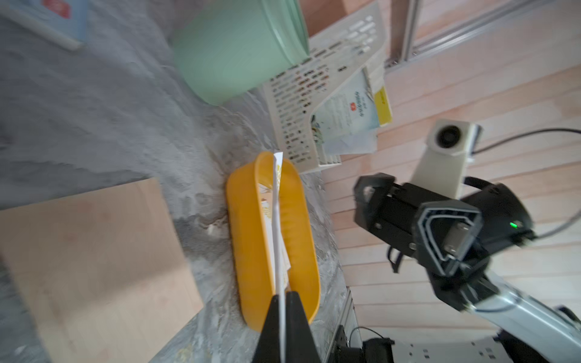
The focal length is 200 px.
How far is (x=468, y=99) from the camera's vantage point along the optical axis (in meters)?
0.638

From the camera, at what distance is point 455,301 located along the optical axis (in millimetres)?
249

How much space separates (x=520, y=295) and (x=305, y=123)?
42.3 cm

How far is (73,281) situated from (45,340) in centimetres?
3.1

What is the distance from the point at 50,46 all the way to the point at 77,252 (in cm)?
15.1

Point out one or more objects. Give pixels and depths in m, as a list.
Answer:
- storage box (248, 251): 0.258 m
- white file organizer (292, 103): 0.464 m
- peach-tan sheet (94, 251): 0.152 m

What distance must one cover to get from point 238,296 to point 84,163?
0.215 metres

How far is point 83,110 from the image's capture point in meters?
0.167

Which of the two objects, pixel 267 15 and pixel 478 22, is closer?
pixel 267 15

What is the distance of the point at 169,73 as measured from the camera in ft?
0.828

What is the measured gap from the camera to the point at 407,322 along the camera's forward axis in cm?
72.4

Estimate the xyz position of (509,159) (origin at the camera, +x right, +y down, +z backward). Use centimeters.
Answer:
(66.8, -7.3, -60.4)

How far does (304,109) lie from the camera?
17.90 inches

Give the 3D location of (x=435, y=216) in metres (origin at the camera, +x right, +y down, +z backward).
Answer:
(0.137, 0.026, -0.185)

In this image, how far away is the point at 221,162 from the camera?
30.0 cm

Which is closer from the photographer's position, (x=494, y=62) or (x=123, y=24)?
(x=123, y=24)

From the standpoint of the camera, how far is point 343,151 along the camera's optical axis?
57.0cm

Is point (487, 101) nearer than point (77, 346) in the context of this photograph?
No
